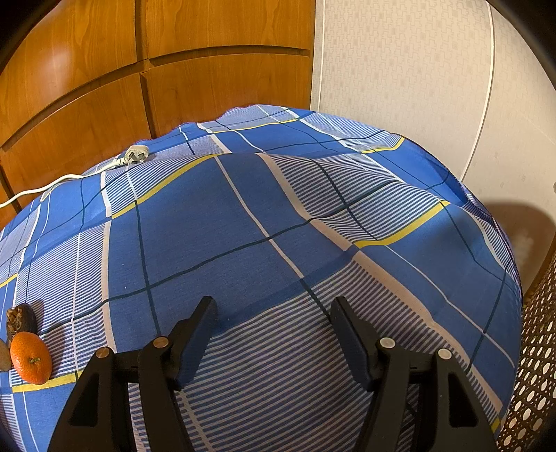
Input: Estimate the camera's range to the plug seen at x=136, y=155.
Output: 24.4 cm.
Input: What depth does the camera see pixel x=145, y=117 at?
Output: 30.5 cm.
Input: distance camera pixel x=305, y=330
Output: 11.3 cm.
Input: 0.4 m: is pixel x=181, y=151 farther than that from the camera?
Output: No.
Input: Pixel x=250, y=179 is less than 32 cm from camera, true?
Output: Yes.
